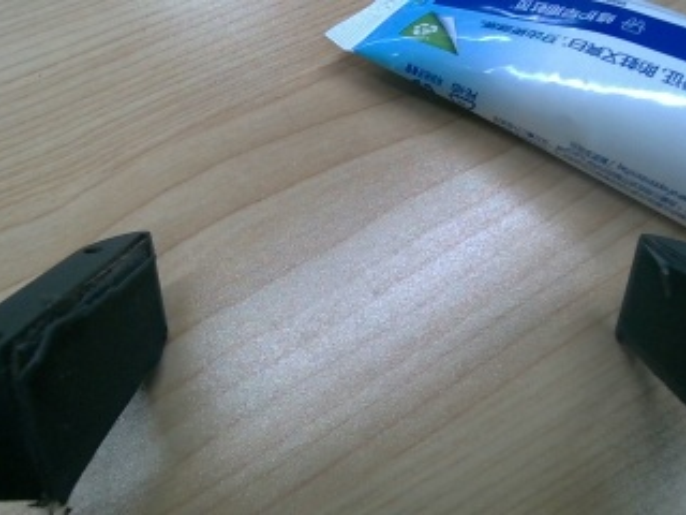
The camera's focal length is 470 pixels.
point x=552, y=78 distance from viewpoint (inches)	4
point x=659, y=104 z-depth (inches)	3
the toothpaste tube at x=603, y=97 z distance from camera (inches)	4
